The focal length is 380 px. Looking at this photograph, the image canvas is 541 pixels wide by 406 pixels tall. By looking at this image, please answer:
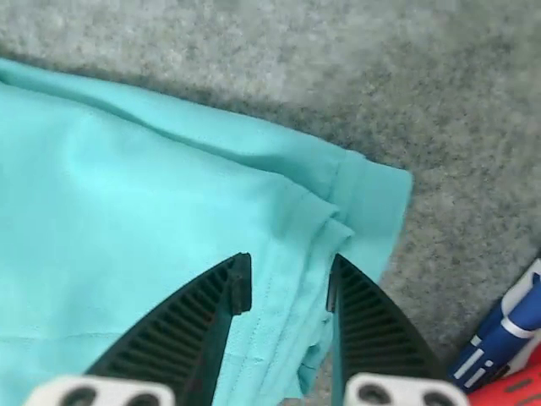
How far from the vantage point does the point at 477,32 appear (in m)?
0.15

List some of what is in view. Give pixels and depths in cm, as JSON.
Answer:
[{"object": "folded teal shirt", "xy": [128, 194], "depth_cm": 14.3}]

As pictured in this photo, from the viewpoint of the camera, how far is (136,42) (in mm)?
147

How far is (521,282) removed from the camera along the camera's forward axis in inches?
7.06

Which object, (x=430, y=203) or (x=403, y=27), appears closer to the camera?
(x=403, y=27)

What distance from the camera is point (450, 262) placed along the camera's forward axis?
0.18 m

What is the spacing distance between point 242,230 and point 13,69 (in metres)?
0.10

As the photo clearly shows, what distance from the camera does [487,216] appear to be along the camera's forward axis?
0.567ft

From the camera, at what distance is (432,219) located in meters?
0.17

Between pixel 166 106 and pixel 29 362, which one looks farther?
pixel 29 362

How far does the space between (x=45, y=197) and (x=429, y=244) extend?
0.16 m

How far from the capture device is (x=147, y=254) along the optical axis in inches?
5.99

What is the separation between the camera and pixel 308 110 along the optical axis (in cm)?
15.7

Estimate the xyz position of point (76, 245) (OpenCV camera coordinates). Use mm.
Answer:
(-79, 17, 150)

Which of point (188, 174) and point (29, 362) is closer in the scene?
point (188, 174)

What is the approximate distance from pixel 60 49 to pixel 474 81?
16.3cm

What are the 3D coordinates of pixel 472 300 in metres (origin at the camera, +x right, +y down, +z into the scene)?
(0.095, 0.048, 0.188)
